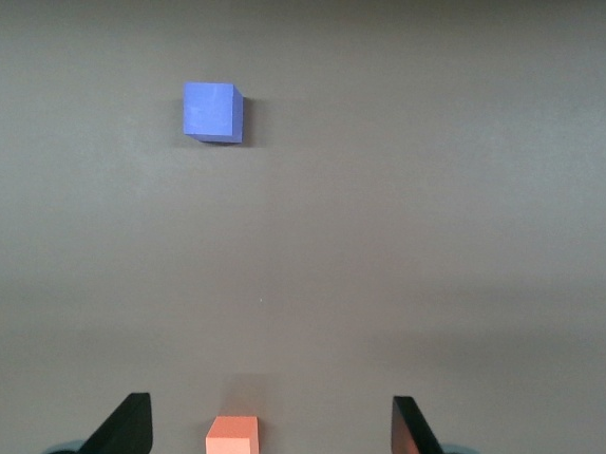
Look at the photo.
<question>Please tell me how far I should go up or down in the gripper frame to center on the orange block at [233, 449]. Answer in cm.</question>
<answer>It's 24.3 centimetres down in the gripper's frame.</answer>
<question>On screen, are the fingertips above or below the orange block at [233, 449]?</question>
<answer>In the picture, the fingertips are above the orange block at [233, 449].</answer>
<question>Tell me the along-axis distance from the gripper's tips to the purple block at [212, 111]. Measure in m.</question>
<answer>0.347 metres in the pointing direction.</answer>
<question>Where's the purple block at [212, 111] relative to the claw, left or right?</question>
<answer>The purple block at [212, 111]? left.</answer>
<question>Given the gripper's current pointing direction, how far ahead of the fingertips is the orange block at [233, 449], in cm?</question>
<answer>35.5 centimetres in the pointing direction.</answer>
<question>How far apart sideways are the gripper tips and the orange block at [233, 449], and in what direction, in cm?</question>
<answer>Around 7.8 centimetres left.</answer>
